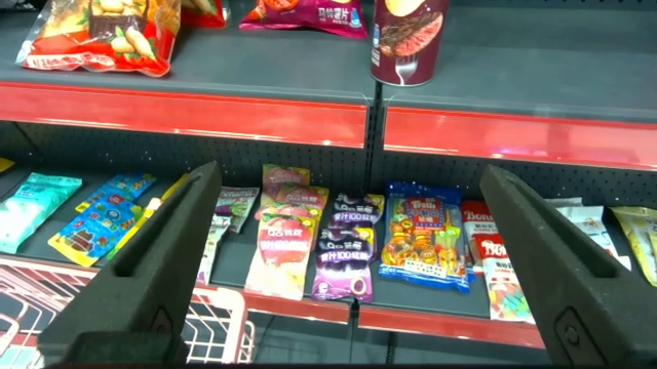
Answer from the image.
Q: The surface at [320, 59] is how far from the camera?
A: ~14.5 in
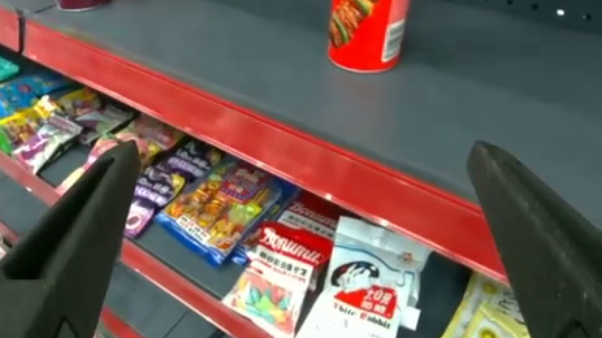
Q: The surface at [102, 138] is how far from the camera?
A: ~35.2 in
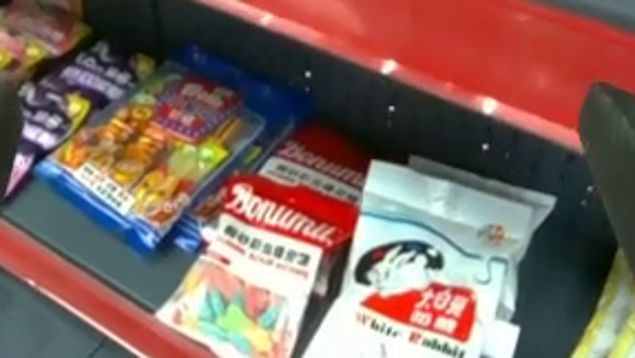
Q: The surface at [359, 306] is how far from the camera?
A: ~24.3 in
